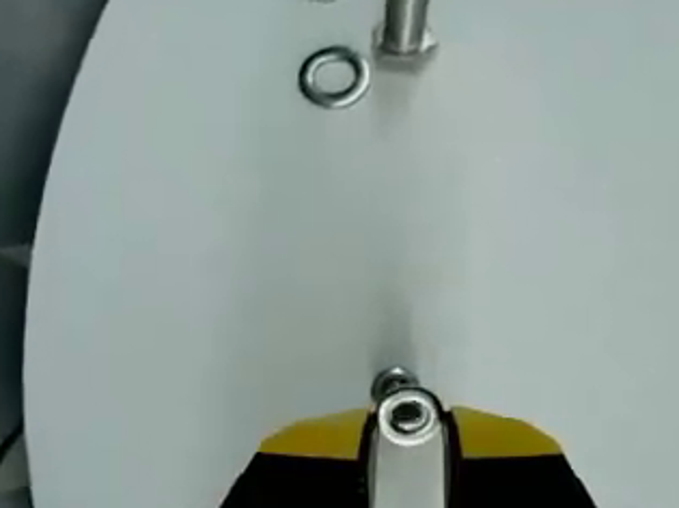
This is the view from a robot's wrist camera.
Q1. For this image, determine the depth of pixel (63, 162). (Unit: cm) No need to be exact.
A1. 22 cm

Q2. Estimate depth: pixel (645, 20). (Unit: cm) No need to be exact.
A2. 21 cm

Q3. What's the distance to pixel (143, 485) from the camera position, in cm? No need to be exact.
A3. 19 cm

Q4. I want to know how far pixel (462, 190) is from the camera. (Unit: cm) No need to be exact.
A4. 20 cm

